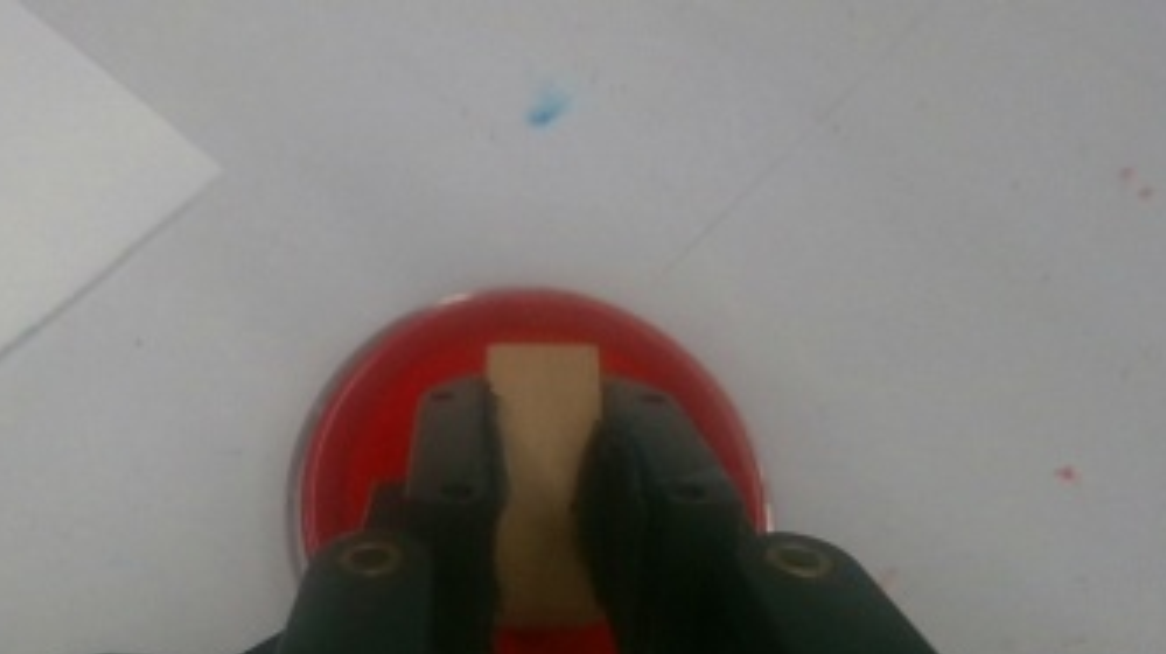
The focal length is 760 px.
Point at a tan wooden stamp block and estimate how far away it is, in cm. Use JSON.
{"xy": [544, 473], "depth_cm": 9.8}
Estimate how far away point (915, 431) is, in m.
0.149
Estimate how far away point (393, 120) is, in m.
0.168
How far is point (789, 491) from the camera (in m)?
0.143
